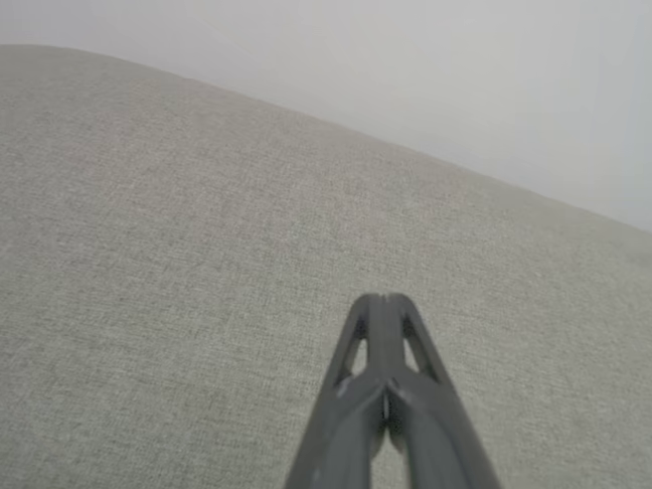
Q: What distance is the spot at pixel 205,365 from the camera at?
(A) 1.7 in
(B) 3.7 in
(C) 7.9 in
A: C
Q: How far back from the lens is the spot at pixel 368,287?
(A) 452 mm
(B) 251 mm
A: B
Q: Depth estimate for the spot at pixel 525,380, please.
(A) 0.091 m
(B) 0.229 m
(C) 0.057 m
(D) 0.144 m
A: B
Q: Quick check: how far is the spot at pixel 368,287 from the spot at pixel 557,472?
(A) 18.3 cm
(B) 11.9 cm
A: B
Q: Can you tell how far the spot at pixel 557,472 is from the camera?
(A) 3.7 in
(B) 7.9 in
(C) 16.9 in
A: B
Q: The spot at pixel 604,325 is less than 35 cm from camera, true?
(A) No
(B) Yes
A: B
